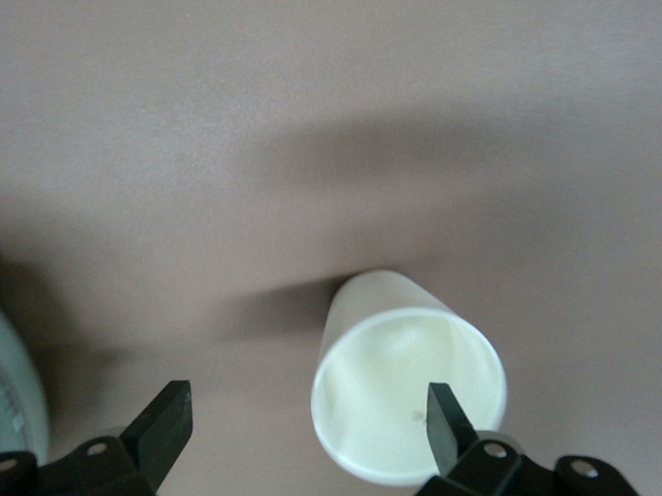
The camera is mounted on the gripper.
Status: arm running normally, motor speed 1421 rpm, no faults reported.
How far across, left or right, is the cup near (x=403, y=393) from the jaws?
Right 4.6 cm
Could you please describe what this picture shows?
A white, cup-like container with its open end facing the camera sits on a plain greyish surface between two black gripper fingers, with part of a pale greenish object at the left edge.
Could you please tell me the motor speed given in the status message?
1421 rpm
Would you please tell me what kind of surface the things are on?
A plain, smooth greyish-beige surface
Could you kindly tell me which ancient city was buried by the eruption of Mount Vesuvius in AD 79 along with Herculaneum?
The city of Pompeii was buried by that eruption.
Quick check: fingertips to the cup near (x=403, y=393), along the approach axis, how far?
4.0 cm
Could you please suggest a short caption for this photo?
Gripper approaching a white container
